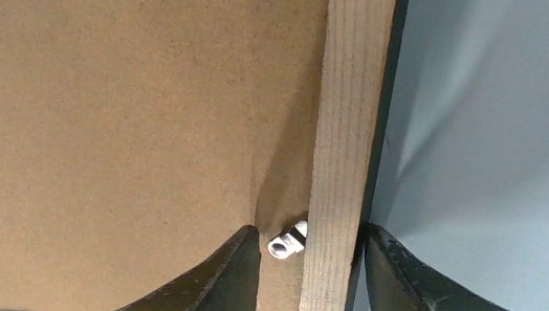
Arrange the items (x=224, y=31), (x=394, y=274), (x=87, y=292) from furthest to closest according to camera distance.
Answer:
(x=87, y=292), (x=224, y=31), (x=394, y=274)

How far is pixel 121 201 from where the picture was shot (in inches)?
6.90

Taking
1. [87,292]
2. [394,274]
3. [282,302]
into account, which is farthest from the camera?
[87,292]

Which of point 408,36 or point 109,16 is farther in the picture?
point 109,16

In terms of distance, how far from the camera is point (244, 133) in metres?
0.138

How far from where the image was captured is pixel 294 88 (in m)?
0.124

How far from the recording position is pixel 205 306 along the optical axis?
0.081 metres

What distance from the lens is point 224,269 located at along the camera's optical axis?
0.333 ft

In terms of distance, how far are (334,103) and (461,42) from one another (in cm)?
3.5

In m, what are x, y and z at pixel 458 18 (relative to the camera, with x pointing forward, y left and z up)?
(0.106, -0.044, 0.033)

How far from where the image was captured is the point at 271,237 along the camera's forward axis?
15.5 cm

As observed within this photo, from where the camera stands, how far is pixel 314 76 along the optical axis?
12.0 centimetres

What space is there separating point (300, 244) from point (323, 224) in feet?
0.082

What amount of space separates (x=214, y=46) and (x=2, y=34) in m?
0.080

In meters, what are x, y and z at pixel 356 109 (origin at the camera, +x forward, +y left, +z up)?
(0.108, -0.020, 0.011)

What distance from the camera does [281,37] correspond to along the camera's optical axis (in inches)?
4.65

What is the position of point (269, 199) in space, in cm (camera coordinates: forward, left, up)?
(14.7, 0.1, -1.4)

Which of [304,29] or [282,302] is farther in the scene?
[282,302]

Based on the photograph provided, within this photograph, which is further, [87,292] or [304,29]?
[87,292]

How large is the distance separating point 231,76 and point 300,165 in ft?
0.107

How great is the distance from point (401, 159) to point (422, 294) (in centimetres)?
5.1

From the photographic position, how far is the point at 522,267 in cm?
12.7
